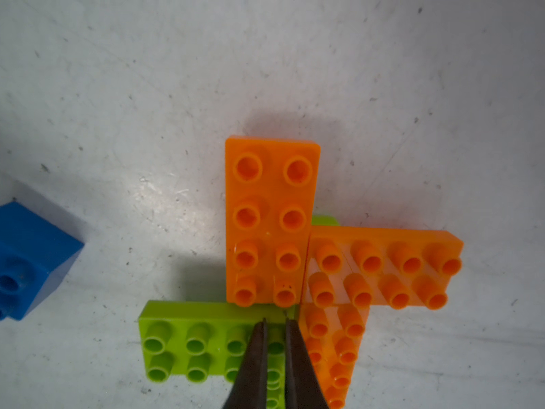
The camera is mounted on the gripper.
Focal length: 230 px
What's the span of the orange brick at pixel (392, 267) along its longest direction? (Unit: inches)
2.4 in.
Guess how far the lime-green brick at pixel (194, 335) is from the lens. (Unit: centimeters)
9.1 cm.
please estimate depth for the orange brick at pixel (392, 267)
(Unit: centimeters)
9.5 cm.
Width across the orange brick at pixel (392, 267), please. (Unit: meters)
0.031 m.
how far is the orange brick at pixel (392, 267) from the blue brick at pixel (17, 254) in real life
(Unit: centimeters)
14.4 cm.
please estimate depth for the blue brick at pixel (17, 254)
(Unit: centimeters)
8.4 cm.
